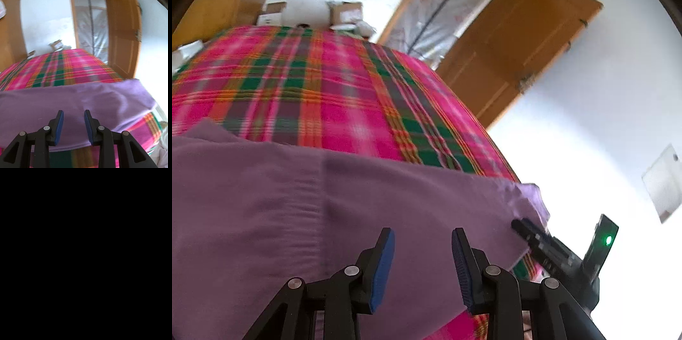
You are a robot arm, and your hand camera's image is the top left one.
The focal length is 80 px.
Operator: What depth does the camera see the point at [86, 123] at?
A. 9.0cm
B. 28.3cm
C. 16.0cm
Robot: A. 9.0cm
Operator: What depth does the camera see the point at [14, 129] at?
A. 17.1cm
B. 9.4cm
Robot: B. 9.4cm
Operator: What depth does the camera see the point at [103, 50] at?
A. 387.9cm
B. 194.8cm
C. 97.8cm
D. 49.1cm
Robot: B. 194.8cm
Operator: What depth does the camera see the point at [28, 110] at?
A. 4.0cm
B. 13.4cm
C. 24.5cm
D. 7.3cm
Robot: B. 13.4cm
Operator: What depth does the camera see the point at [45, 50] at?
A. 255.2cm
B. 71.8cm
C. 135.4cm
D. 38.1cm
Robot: C. 135.4cm
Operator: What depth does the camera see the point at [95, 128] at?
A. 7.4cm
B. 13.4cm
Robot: A. 7.4cm
